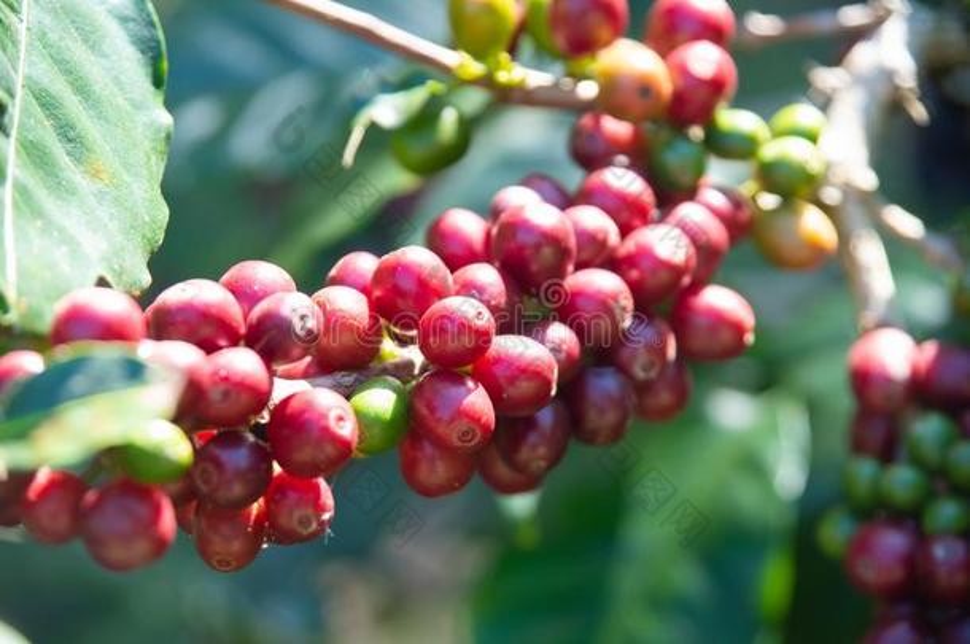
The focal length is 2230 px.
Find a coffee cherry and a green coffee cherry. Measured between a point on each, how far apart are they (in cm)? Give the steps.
Coffee cherry: pixel (196, 315), depth ≈ 33.3 cm
Green coffee cherry: pixel (380, 414), depth ≈ 34.7 cm
Gap in the image plane ≈ 3.1 cm
Depth gap = 34.7 - 33.3 = 1.4 cm
Distance = sqrt(gap in the image plane^2 + depth gap^2) = sqrt(3.1^2 + 1.4^2) = 3.4 cm
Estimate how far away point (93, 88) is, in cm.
36.6
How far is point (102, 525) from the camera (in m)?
0.322
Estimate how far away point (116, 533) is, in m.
0.321
